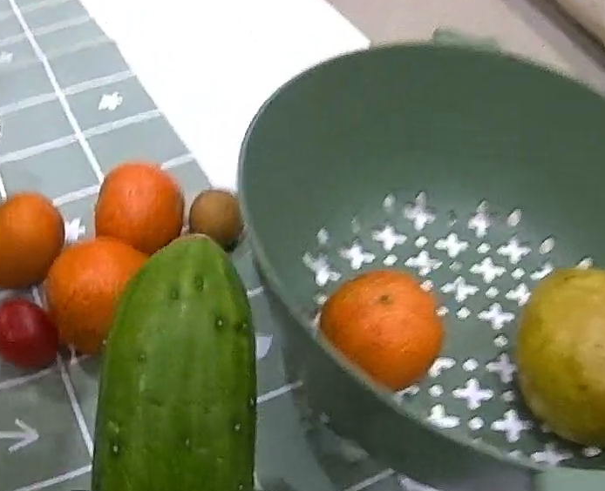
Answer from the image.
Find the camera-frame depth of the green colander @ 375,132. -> Looks like 0.288 m.
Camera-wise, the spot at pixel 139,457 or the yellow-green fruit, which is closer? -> The spot at pixel 139,457.
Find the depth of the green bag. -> I can't see the green bag here.
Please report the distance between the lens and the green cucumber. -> That's 0.118 m.
